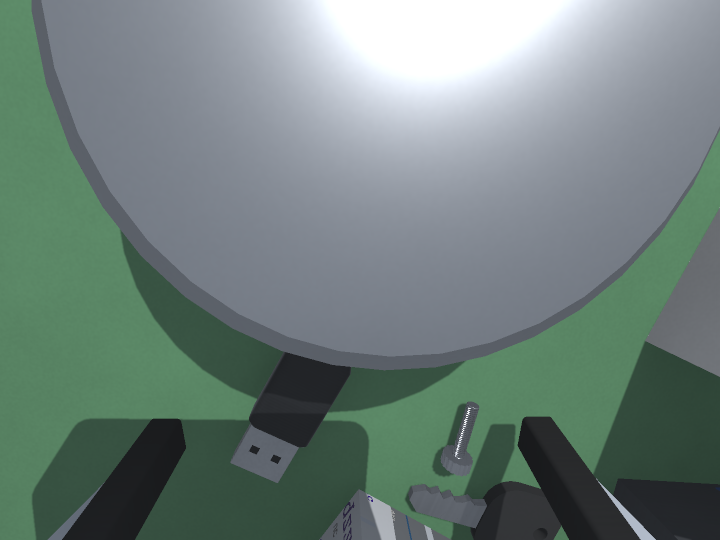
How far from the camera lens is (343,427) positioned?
8.8 cm

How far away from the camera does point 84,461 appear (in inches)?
3.39

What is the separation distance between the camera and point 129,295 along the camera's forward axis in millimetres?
78

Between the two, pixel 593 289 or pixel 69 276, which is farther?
pixel 69 276

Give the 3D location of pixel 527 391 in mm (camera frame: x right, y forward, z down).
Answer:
(41, 89, 30)

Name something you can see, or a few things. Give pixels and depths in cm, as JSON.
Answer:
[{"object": "can", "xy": [387, 156], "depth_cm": 4.2}, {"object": "key", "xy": [492, 512], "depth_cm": 9.2}, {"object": "bolt", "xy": [457, 451], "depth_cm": 8.6}, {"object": "USB stick", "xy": [288, 413], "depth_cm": 7.7}]

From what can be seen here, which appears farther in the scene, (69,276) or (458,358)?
(69,276)

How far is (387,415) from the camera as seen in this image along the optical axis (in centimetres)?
8.8

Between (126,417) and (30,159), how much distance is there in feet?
0.194

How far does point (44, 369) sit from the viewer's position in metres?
0.081

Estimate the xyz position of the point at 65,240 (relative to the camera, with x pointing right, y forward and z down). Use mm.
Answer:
(-62, 75, -6)

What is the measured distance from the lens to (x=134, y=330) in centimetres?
8.0

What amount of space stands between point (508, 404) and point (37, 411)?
111 mm

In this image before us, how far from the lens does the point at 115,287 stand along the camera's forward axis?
7.8 centimetres

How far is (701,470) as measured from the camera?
0.316ft

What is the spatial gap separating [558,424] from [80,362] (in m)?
0.115

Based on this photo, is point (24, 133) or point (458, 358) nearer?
point (458, 358)
